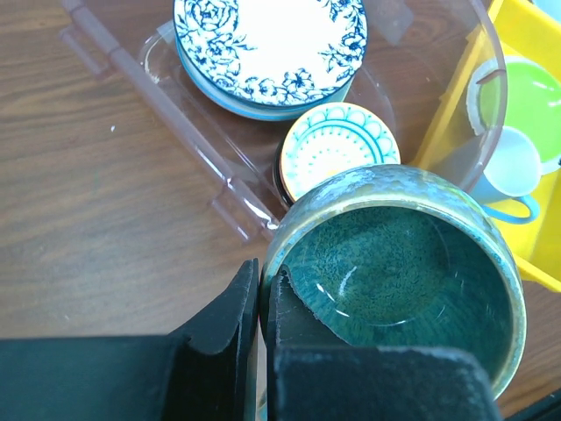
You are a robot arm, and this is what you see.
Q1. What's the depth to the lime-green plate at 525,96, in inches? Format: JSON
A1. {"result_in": 19.5}

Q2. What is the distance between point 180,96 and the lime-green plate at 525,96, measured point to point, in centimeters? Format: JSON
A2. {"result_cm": 49.0}

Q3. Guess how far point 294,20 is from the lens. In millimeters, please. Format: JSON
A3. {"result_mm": 396}

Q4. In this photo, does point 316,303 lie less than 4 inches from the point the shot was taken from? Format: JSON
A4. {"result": false}

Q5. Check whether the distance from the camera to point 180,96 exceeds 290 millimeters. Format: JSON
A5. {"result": true}

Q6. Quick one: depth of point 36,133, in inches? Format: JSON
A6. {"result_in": 15.1}

